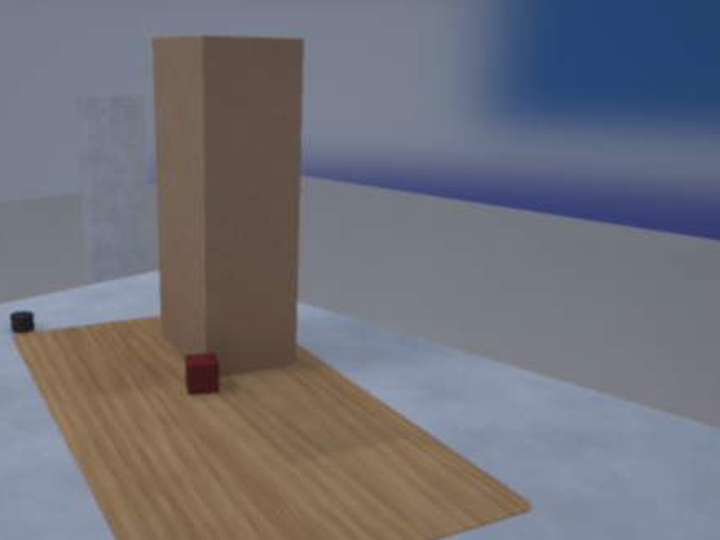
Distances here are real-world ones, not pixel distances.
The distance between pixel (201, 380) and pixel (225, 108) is 18.8 cm.
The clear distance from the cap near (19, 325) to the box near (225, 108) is 11.0 cm.
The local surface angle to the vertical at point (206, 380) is 0 deg.
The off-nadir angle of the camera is 75 deg.
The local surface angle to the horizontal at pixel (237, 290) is 90 deg.
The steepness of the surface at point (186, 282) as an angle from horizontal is 90 deg.
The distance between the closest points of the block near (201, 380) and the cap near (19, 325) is 17.9 cm.
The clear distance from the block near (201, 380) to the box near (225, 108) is 0.5 cm.
